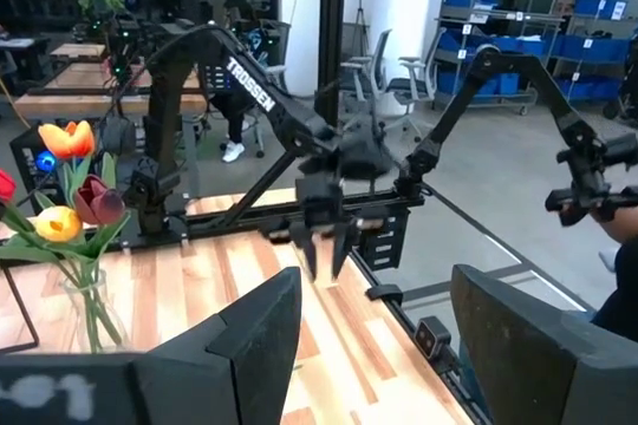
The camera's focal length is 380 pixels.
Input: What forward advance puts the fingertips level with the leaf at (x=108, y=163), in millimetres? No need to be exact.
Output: 332 millimetres
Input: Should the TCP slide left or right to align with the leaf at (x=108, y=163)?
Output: left
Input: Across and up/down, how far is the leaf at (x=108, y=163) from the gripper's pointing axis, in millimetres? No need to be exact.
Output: left 283 millimetres, down 36 millimetres
